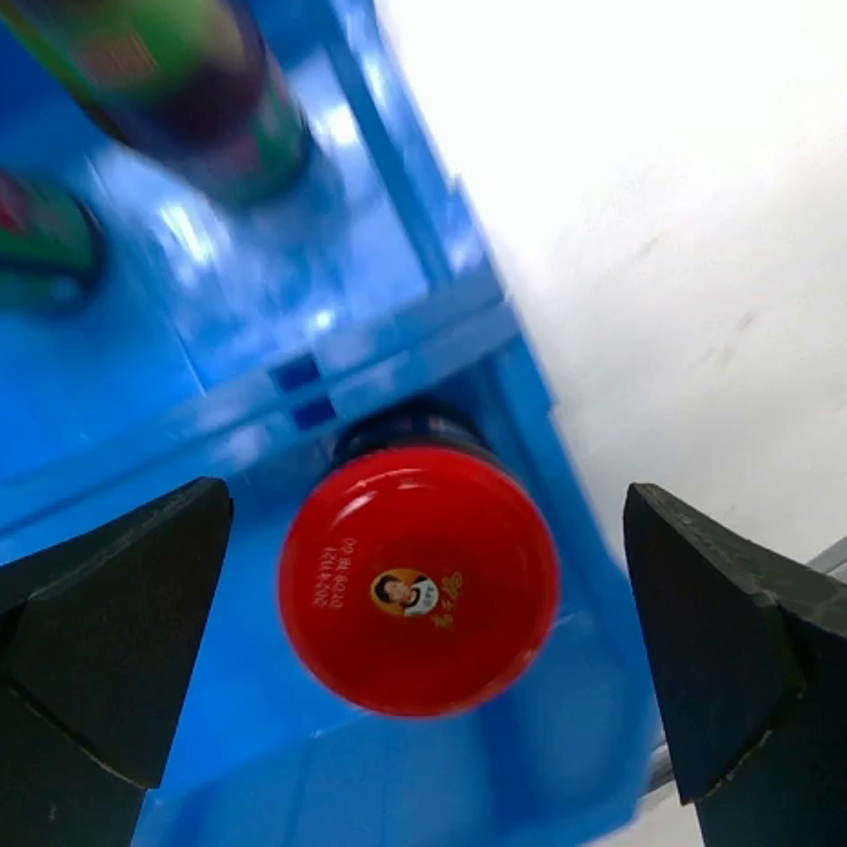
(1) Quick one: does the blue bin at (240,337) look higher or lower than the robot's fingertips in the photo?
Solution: higher
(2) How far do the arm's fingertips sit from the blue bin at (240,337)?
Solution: approximately 16.9 cm
